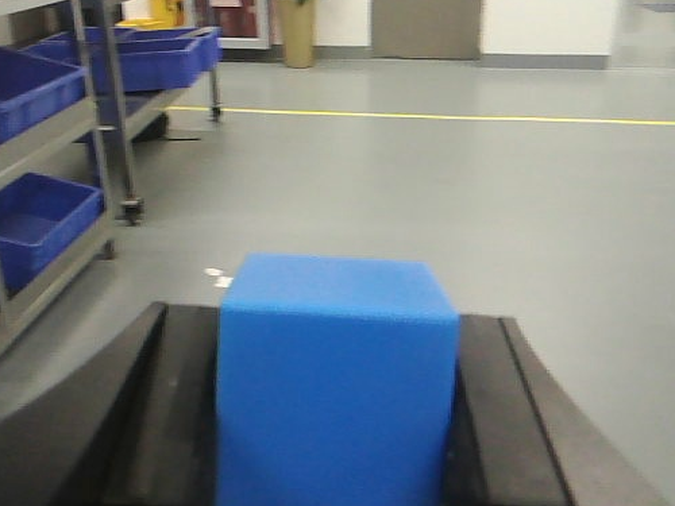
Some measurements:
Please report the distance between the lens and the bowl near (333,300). I don't see any bowl in this image.
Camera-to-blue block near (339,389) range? I'd estimate 0.09 m.
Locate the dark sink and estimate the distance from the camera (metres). I don't see a dark sink.
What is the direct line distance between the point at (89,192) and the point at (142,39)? About 1.29 m apart.
